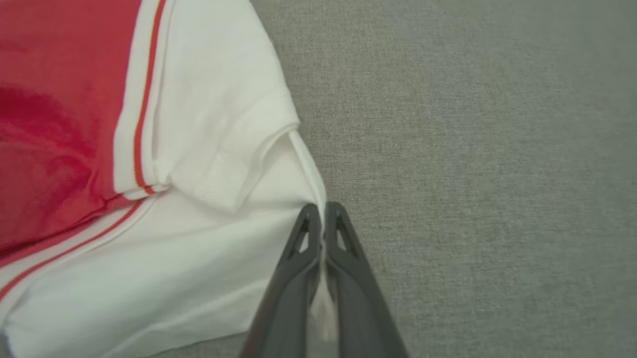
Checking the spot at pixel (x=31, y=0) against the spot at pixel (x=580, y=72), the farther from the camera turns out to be the spot at pixel (x=580, y=72).
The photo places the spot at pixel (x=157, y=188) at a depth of 4.7 inches.
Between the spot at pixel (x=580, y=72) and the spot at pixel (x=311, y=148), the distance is 7.3 inches.
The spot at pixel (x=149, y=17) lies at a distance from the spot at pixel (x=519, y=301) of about 8.2 inches.
